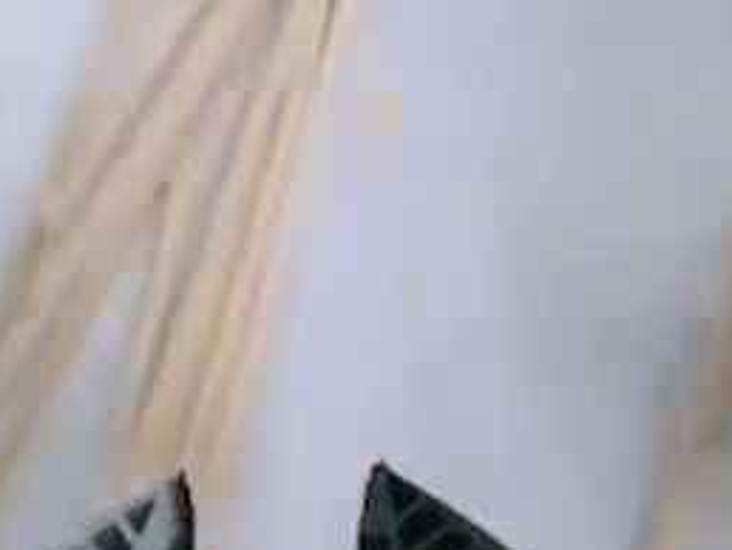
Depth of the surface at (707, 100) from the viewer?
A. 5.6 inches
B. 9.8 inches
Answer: B. 9.8 inches
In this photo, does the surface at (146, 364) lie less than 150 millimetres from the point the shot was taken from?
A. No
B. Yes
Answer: A. No
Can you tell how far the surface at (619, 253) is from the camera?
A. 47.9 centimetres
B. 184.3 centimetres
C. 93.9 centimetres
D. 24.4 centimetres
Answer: D. 24.4 centimetres
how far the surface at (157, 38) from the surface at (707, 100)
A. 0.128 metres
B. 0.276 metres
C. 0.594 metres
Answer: A. 0.128 metres
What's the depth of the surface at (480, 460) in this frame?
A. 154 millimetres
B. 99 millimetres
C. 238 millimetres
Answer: C. 238 millimetres
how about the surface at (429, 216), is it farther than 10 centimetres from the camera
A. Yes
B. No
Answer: A. Yes
